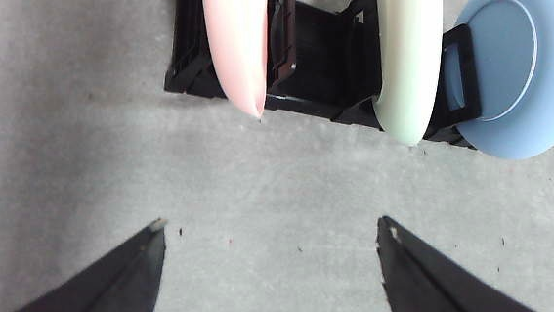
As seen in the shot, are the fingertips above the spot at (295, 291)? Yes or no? Yes.
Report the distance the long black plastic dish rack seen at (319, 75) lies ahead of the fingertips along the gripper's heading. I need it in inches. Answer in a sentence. The axial distance from the jaws to the long black plastic dish rack seen at (319, 75) is 13.1 inches.
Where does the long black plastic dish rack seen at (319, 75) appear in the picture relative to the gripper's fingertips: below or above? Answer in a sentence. In the picture, the long black plastic dish rack seen at (319, 75) is above the gripper's fingertips.
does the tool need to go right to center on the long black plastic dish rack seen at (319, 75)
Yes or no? Yes
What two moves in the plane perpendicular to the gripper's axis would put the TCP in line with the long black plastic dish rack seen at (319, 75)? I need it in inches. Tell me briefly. You'd move 1.9 inches to the right and 1.5 inches down.
